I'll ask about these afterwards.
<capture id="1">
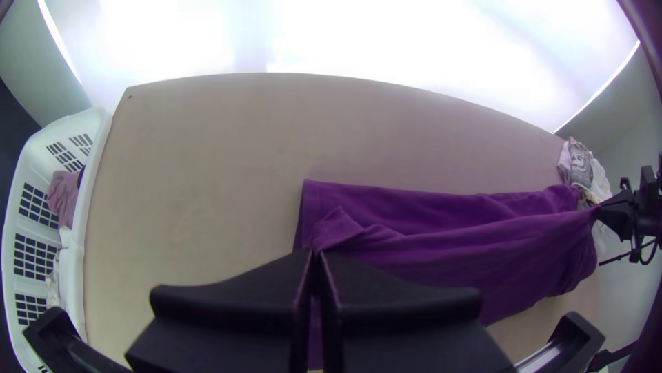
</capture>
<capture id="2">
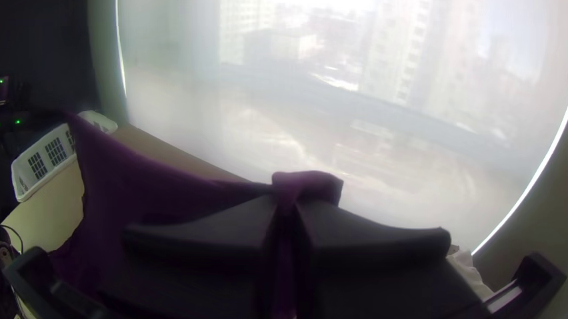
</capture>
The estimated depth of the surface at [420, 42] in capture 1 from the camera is 44.5 cm.
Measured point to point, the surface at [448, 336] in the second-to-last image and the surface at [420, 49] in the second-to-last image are 61.5 cm apart.
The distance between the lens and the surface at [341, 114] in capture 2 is 62.1 cm.
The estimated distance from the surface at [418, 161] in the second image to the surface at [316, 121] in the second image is 33.2 cm.
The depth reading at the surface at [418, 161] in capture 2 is 59.3 cm.
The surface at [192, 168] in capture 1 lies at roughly 24.9 cm from the camera.
